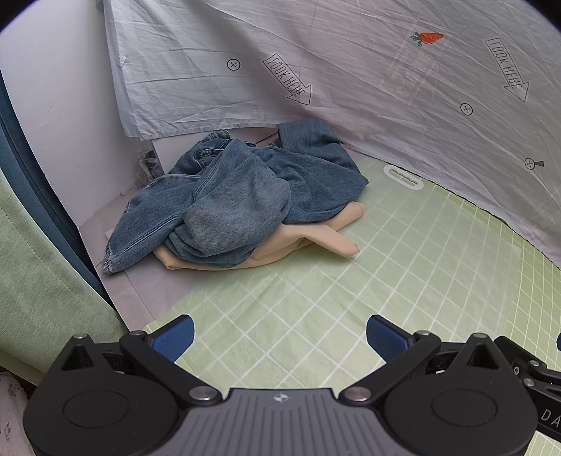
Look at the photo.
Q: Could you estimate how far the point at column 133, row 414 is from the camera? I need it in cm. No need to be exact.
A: 5 cm
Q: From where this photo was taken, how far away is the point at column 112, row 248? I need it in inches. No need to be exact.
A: 15 in
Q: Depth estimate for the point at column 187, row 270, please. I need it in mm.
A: 377 mm
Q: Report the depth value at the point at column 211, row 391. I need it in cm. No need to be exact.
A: 6 cm
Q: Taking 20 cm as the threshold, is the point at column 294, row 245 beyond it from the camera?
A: yes
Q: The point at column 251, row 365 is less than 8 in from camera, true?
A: no
